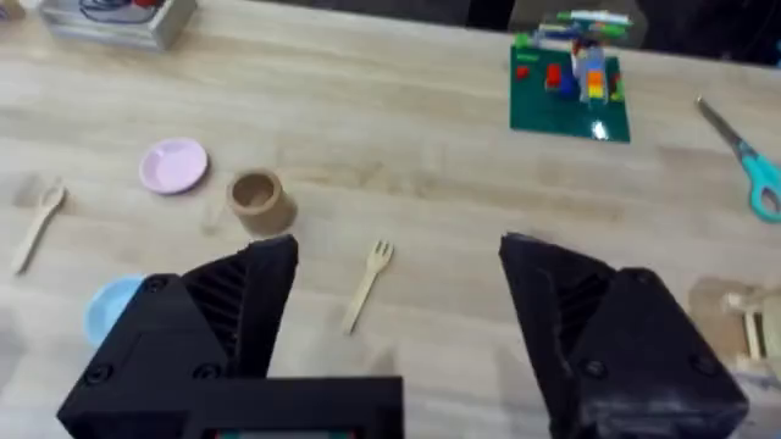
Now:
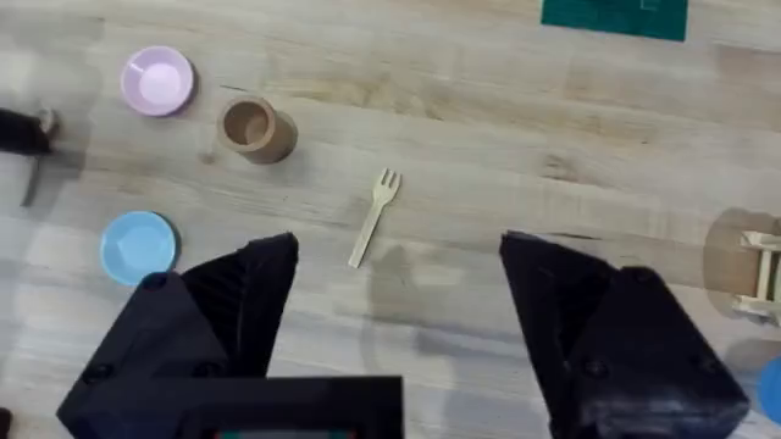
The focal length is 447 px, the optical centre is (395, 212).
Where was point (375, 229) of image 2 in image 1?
[368, 295]
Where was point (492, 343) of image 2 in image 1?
[492, 415]
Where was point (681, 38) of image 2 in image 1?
[628, 141]
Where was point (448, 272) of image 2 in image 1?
[442, 339]
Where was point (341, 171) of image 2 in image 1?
[336, 242]
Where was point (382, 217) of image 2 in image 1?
[375, 284]
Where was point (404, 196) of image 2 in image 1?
[396, 265]
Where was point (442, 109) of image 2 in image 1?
[430, 191]
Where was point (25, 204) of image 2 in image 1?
[21, 272]
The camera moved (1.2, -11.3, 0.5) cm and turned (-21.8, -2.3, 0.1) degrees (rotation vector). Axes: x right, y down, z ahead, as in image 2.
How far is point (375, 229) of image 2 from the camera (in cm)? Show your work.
Match in image 1: (368, 295)
Lens distortion: small
Corrected for the turn = (368, 295) rotated by (21.8, 2.3, -0.1) degrees = (386, 123)
Parallax in y = 123 - 229 = -106 px
Pixels from centre = 123 - 212 = -89 px
Depth = (focal length * move down - pixels from centre * move ahead) / parallax = (447 * (-11.3) - (-89) * 0.5) / (-106) = (-5051.1 - (-44.5)) / (-106) = -5006.6 / (-106) = 47.2 cm
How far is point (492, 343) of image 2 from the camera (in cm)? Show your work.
Match in image 1: (492, 415)
Lens distortion: small
Corrected for the turn = (492, 415) rotated by (21.8, 2.3, -0.1) degrees = (502, 233)
Parallax in y = 233 - 343 = -110 px
Pixels from centre = 233 - 212 = 21 px
Depth = (focal length * move down - pixels from centre * move ahead) / parallax = (447 * (-11.3) - 21 * 0.5) / (-110) = (-5051.1 - 10.5) / (-110) = -5061.6 / (-110) = 46.0 cm
